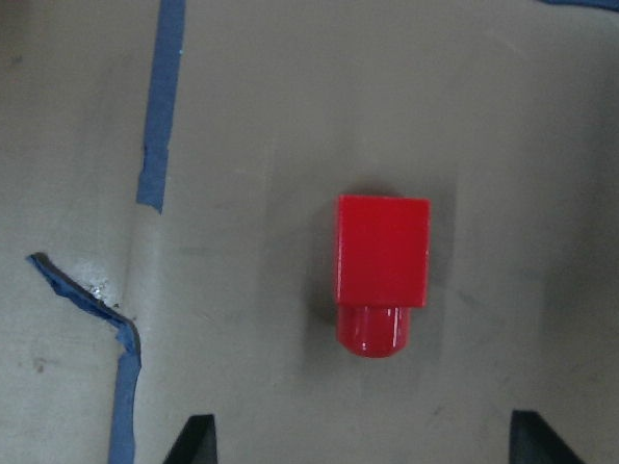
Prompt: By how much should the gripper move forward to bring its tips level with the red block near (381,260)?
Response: Around 0.8 cm forward.

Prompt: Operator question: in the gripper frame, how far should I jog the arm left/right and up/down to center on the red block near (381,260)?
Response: You'd move 0.7 cm right and 5.3 cm up.

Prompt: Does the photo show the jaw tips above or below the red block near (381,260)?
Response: In the photo, the jaw tips are below the red block near (381,260).

